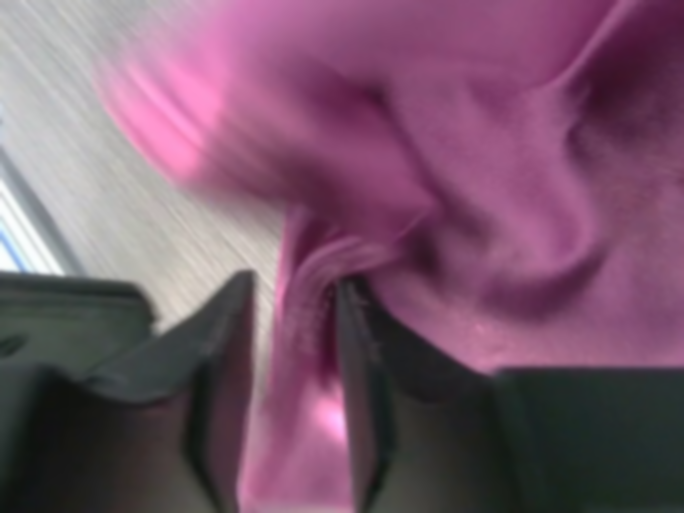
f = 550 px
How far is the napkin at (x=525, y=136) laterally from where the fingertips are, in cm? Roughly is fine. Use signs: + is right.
5
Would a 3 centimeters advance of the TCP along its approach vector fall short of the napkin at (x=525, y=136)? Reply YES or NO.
NO
